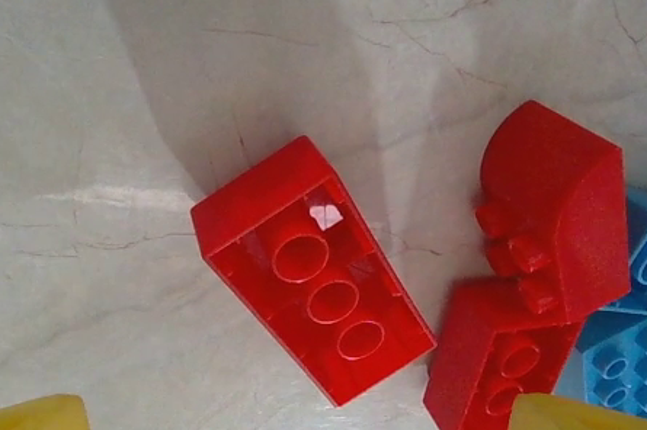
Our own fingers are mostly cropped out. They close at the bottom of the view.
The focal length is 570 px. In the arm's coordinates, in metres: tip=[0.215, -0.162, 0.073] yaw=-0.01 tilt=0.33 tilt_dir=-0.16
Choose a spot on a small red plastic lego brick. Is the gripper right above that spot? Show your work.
Small red plastic lego brick: pixel (284, 236)
Spot straight below the gripper: (244, 298)
Offset right in the image ≈ 0.009 m
Offset up in the image ≈ 0.013 m
Image right, in the arm's axes = (cos(yaw), sin(yaw)) = (cos(-0.01), sin(-0.01)) = (1.000, -0.010)
Image up, in the arm's axes = (-sin(yaw), cos(yaw)) = (0.010, 1.000)
Move = offset right × image right + offset up × image up = 0.009 × (1.000, -0.010) + 0.013 × (0.010, 1.000) = (0.009, 0.013) m
Goal = tip + move = (0.215, -0.162) + (0.009, 0.013) = (0.224, -0.149) m
Length of the move = √(0.009² + 0.013²) = 0.016 m
Lined up (within 0.02 m)? 0.016 < 0.02, so yes
